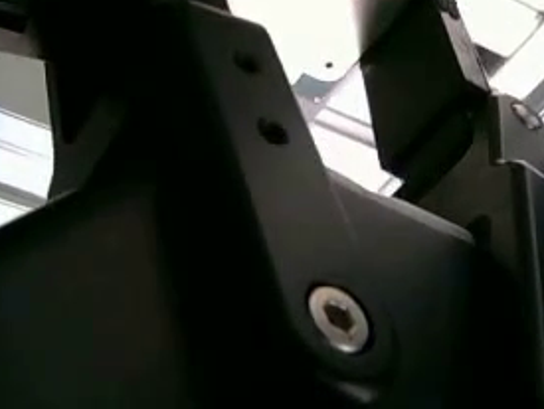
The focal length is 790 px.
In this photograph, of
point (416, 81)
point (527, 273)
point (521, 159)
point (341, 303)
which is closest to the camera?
point (341, 303)

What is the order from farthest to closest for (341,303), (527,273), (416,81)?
(416,81) → (527,273) → (341,303)

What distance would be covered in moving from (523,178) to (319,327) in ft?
0.171

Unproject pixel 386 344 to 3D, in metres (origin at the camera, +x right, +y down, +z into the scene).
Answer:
(0.010, 0.012, 0.071)

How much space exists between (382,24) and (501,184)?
0.181 feet

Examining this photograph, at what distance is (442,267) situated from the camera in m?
0.096

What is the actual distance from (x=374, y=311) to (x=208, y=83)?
0.096ft

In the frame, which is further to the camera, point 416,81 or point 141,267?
point 416,81

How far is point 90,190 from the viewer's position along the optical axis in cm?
8.0

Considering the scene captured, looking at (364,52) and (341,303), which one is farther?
(364,52)

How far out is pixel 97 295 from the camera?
70 mm

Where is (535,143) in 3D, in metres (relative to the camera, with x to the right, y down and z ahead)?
(0.041, -0.010, 0.124)

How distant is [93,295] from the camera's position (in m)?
0.070

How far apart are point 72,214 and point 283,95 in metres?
0.028

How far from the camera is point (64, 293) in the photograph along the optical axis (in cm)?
6.8

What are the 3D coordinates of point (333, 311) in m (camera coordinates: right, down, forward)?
(0.005, 0.009, 0.071)

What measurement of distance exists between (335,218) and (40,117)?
0.544 ft

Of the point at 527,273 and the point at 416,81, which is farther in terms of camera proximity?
the point at 416,81

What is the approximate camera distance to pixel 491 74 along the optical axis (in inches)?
8.82

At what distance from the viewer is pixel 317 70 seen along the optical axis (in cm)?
16.0

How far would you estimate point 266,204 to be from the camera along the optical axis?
75 mm

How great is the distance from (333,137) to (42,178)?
95 mm

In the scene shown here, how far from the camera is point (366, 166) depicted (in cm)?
25.4
